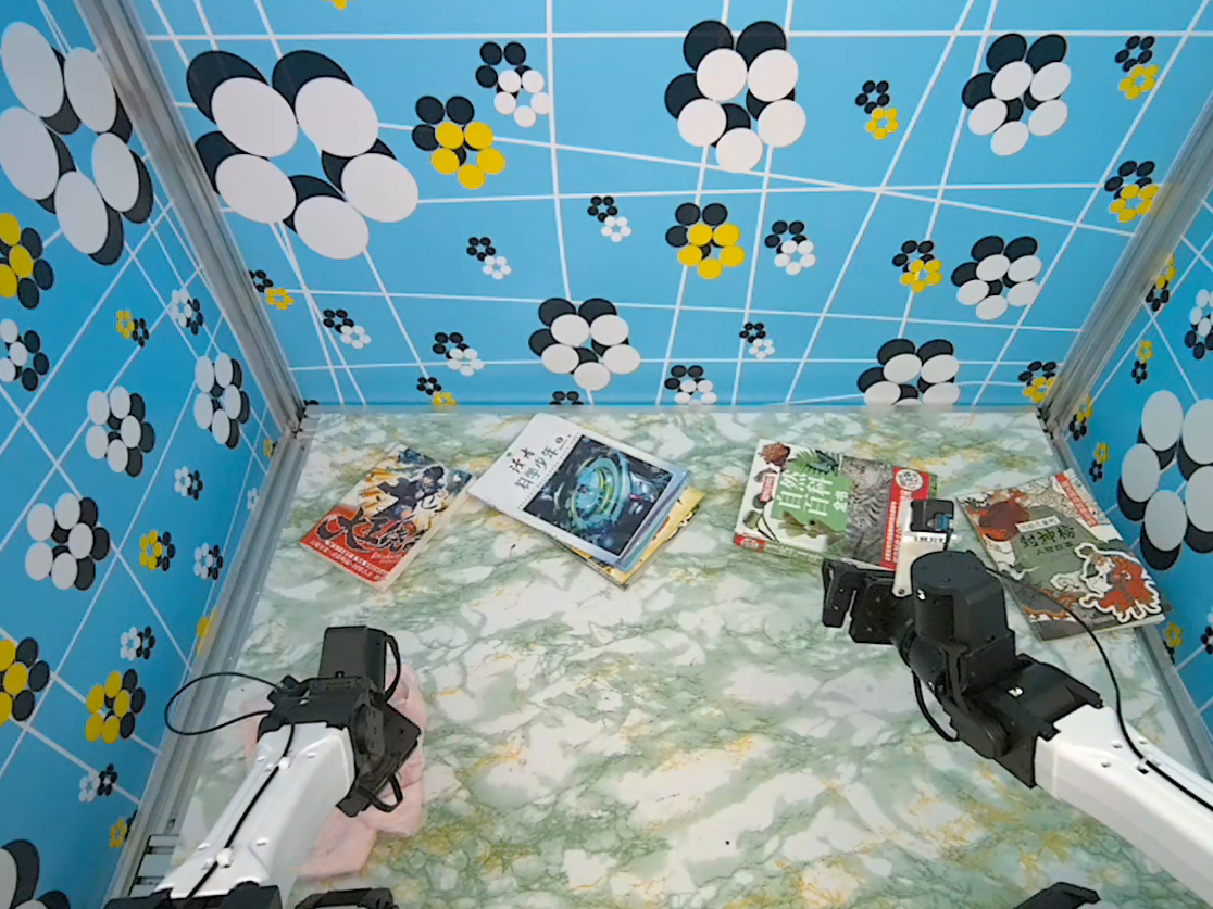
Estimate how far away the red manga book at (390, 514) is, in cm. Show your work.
Edges: (343, 569), (437, 458)
Physical size ≈ 20.2 cm
Apparent size = sqrt((437 - 343)^2 + (569 - 458)^2) = 145 px
Focal length ≈ 800 px
Distance = focal length * physical size / apparent size = 800 * 20.2 / 145 = 111.4 cm
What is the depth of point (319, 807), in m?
0.562
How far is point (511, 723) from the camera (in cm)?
91.8
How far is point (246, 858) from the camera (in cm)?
46.5
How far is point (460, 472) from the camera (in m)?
1.125
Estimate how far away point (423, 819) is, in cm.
84.9
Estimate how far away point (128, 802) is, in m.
0.886
